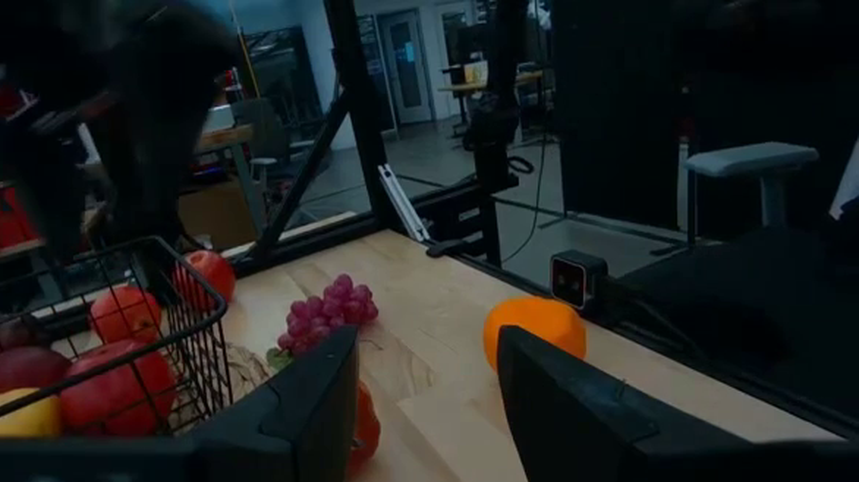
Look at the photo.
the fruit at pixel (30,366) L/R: left
